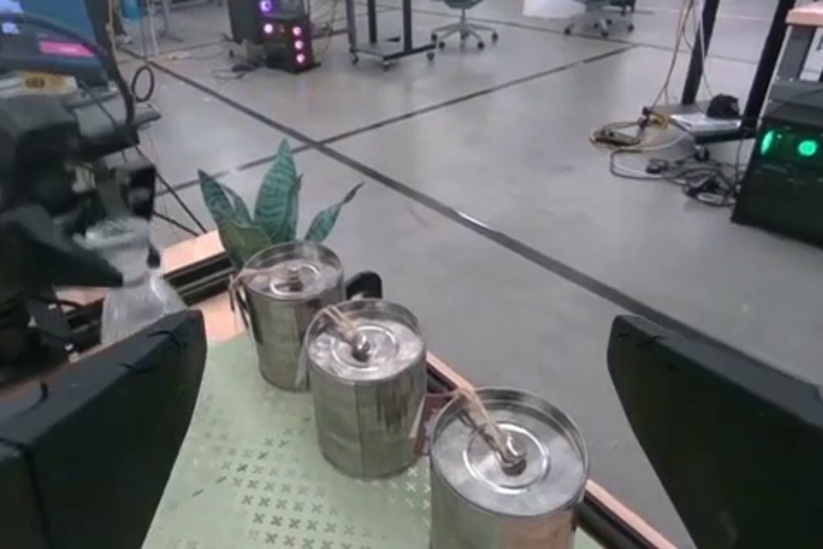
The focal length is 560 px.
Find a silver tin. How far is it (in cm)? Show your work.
Pixel: (503, 506)
Endpoints: (431, 468), (587, 468)
Size in the image = 587 - 431 = 156 px
Actual size ≈ 7.4 cm
Depth = focal length · actual size / size in the image = 560 · 7.4 / 156 = 26.6 cm
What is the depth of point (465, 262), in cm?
246.3
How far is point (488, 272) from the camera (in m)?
2.376
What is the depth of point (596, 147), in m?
3.431
